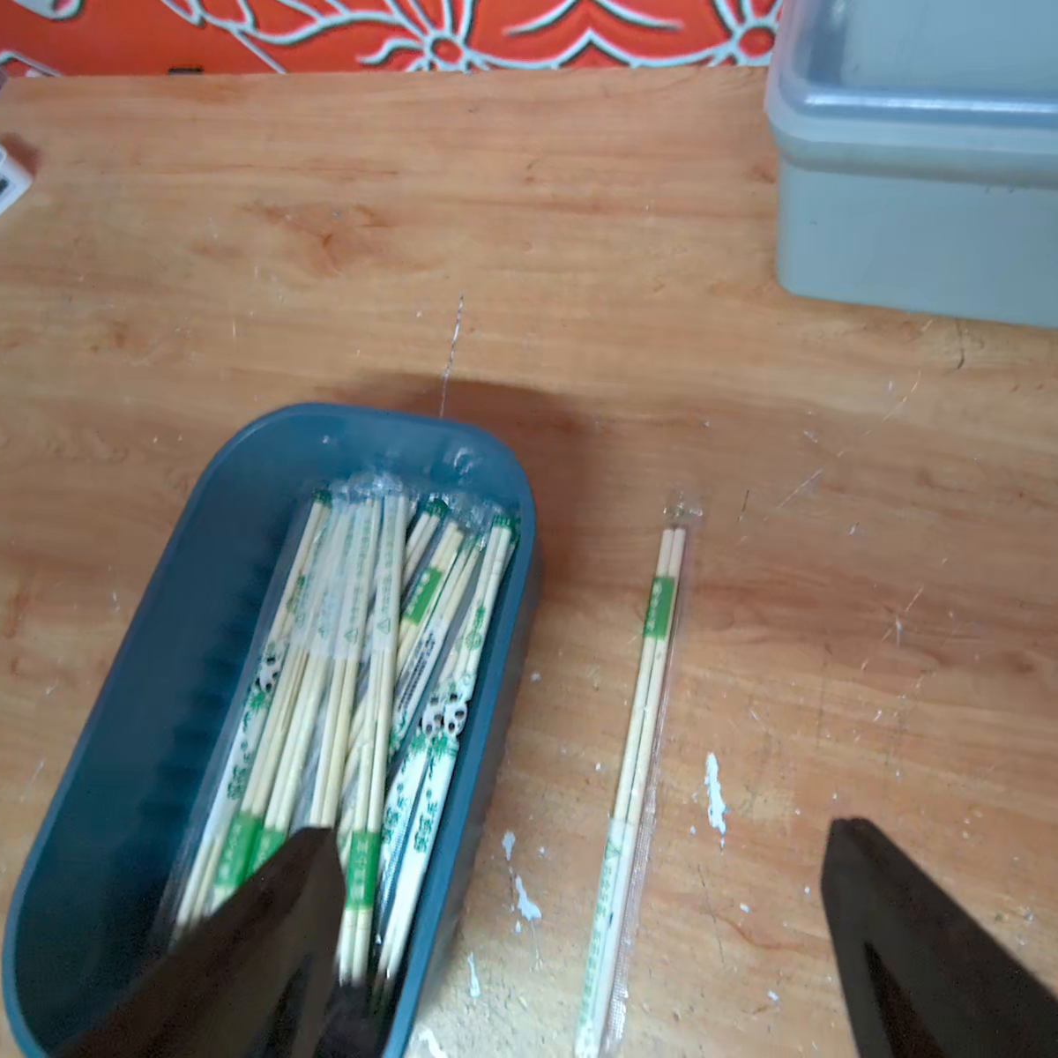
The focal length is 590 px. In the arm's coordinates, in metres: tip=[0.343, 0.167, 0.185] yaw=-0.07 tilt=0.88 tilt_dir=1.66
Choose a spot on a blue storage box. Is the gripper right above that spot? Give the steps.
Blue storage box: at (115, 828)
Where the gripper would land: (659, 815)
Offset right in the picture ≈ -0.226 m
Offset up in the picture ≈ -0.008 m
Picture right, in the arm's axes = (cos(yaw), sin(yaw)) = (cos(-0.07), sin(-0.07)) = (0.998, -0.070)
Picture up, in the arm's axes = (-sin(yaw), cos(yaw)) = (0.070, 0.998)
Move = offset right × picture right + offset up × picture up = -0.226 × (0.998, -0.070) + (-0.008) × (0.070, 0.998) = (-0.226, 0.008) m
Goal = tip + move = (0.343, 0.167) + (-0.226, 0.008) = (0.117, 0.175) m
Distance to move = √((-0.226)² + 0.008²) = 0.226 m
Lined up (within 0.02 m)? 0.226 ≥ 0.02, so no
